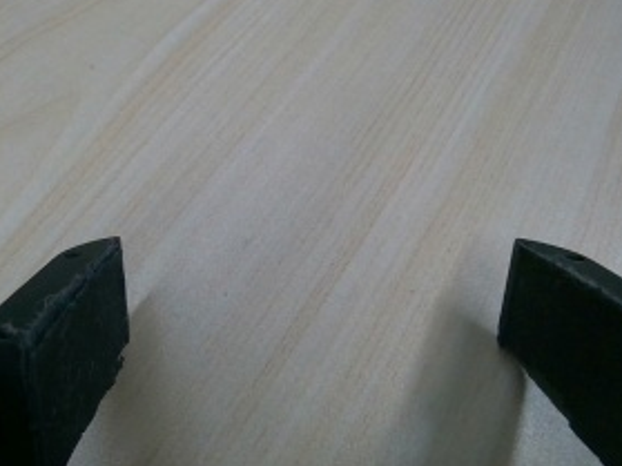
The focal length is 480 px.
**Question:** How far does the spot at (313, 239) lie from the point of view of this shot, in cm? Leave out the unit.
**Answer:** 11.4

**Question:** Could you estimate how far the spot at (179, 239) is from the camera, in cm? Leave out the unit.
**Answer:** 11.1

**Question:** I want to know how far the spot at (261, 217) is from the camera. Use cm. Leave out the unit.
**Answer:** 11.6

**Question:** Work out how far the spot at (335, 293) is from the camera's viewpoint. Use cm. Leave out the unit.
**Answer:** 10.8

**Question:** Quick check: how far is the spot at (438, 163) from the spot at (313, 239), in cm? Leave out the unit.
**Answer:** 4.0

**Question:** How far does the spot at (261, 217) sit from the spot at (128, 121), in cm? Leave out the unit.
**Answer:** 4.7

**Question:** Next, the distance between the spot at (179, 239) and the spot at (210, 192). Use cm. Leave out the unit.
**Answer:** 1.5

